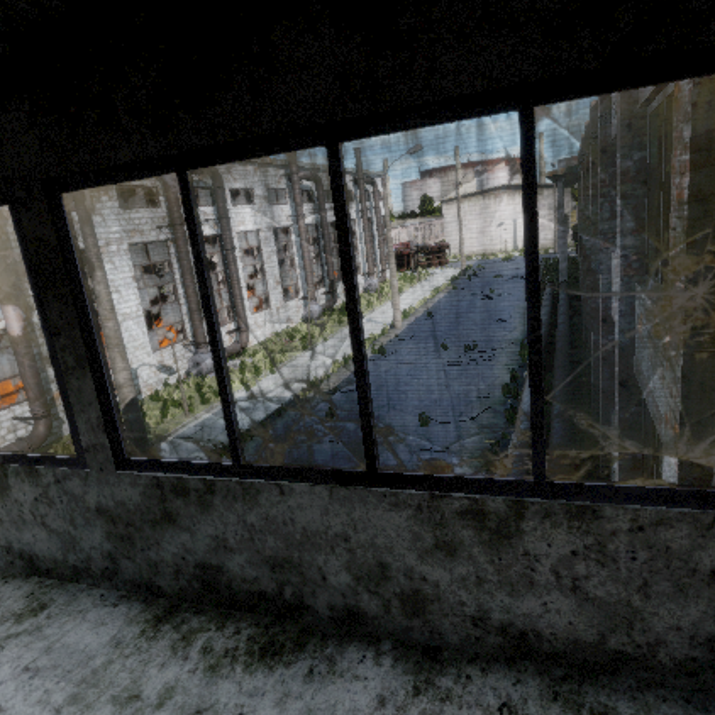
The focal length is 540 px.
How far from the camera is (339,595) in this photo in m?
2.66

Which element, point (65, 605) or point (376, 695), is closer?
point (376, 695)

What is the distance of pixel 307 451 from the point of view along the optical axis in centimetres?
1675

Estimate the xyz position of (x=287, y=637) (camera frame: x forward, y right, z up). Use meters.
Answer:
(2.70, -0.36, -1.41)

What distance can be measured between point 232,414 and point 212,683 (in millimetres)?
1242

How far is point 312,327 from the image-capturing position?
3474 cm

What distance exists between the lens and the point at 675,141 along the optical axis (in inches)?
142

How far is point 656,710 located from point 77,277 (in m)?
3.19

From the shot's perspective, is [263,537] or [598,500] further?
[263,537]

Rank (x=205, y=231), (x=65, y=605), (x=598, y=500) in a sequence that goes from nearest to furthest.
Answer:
(x=598, y=500) → (x=65, y=605) → (x=205, y=231)

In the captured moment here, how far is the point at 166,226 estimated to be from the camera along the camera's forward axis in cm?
2605

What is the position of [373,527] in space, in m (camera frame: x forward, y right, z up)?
(2.48, 0.07, -0.78)

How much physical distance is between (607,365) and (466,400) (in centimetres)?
764

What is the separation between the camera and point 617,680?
225cm

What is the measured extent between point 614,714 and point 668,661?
0.31 m

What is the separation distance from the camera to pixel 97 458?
9.81ft

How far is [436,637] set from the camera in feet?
8.30

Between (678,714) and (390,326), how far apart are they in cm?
3245

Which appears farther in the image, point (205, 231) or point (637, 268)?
point (205, 231)

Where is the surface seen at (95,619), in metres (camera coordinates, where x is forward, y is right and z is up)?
(3.01, -1.47, -1.47)

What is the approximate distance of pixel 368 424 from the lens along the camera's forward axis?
7.78ft

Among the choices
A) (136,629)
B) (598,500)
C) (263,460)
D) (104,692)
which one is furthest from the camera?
(263,460)

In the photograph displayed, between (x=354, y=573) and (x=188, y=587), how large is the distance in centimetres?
106
